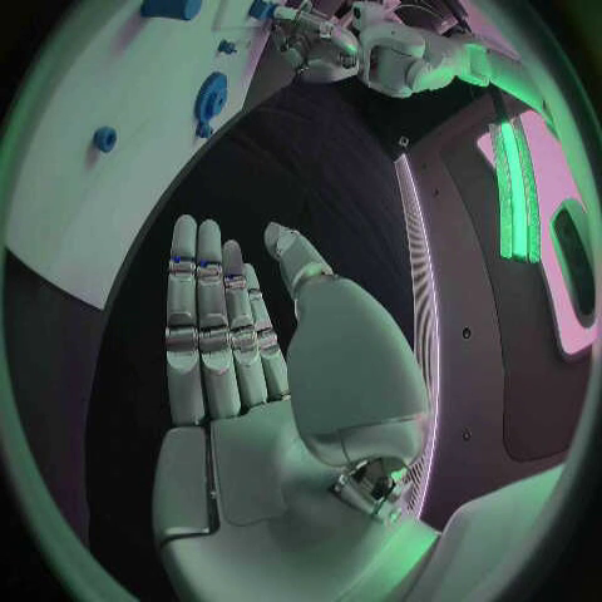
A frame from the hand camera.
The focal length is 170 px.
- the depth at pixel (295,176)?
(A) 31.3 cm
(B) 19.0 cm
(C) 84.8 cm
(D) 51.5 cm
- C
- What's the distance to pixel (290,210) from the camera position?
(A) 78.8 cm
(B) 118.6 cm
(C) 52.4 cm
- A
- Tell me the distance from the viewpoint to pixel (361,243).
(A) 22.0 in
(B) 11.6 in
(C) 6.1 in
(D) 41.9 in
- D
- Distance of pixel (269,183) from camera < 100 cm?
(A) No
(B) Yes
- B
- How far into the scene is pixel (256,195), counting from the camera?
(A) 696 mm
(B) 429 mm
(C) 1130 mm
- A
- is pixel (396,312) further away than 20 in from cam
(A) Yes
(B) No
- A
